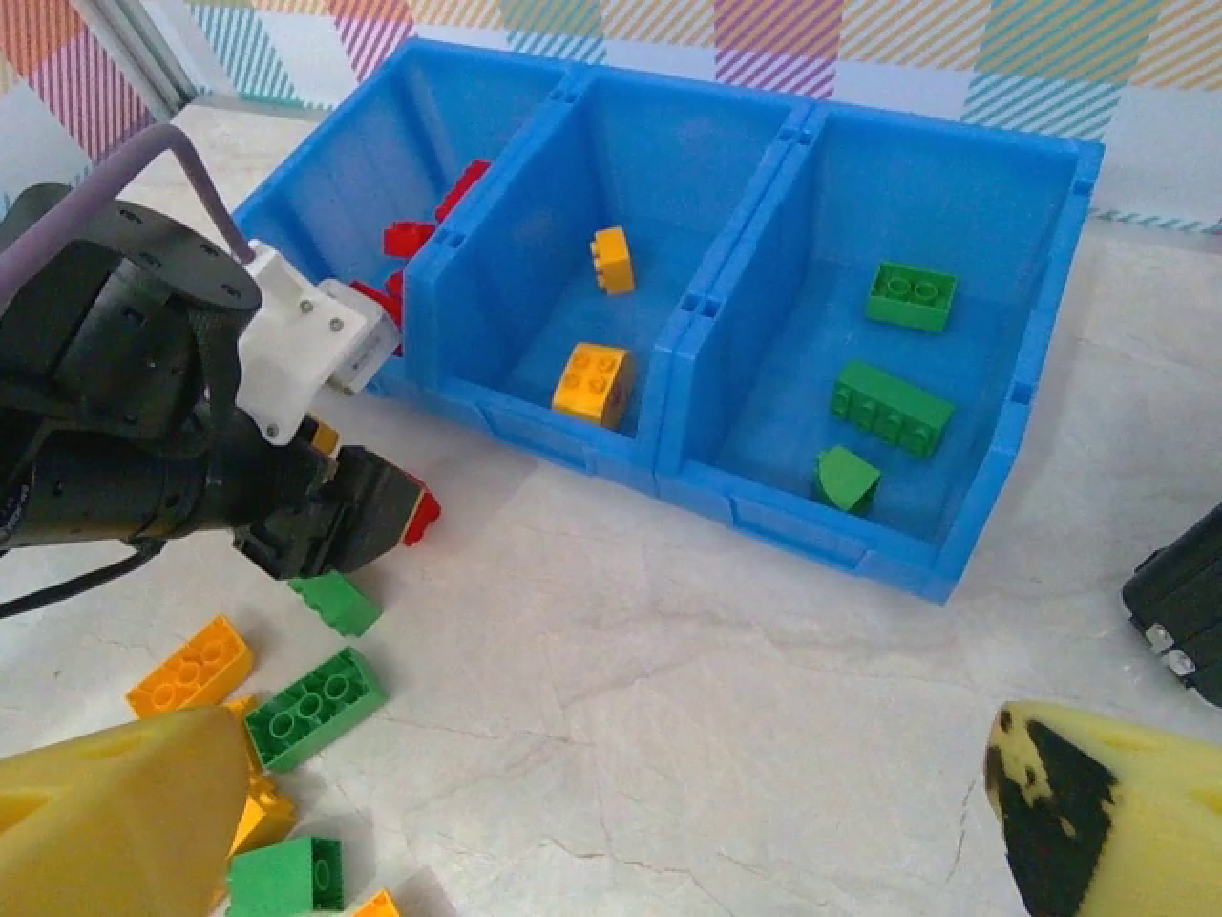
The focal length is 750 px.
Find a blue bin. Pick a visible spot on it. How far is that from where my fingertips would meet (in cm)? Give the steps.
Where the fingertips would meet: pixel (614, 744), depth ≈ 9.3 cm
Blue bin: pixel (978, 205), depth ≈ 42.7 cm
Forward = object depth - fingertip depth = 42.7 - 9.3 = 33.4 cm
Right of the fingertips ≈ 21.4 cm
Down from the fingertips ≈ -18.2 cm
Distance = √(forward² + right² + down²) = √(33.4² + 21.4² + (-18.2)²) = 43.6 cm
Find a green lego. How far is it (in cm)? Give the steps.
Pixel: (340, 692)
Opposite edges: (294, 682), (333, 739)
Size in pixels = √((333 - 294)² + (739 - 682)²) = 69 px
Actual size ≈ 3.7 cm
Distance from the camera = focal length × actual size / size in pixels = 750 × 3.7 / 69 = 40.2 cm
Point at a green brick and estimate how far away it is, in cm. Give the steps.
Pixel: (909, 297)
Opposite edges: (871, 289), (950, 305)
Size in pixels = √((950 - 871)² + (305 - 289)²) = 81 px
Actual size ≈ 4.8 cm
Distance from the camera = focal length × actual size / size in pixels = 750 × 4.8 / 81 = 44.4 cm
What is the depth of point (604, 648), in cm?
40.1
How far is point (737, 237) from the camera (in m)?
0.388
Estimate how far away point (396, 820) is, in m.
0.371
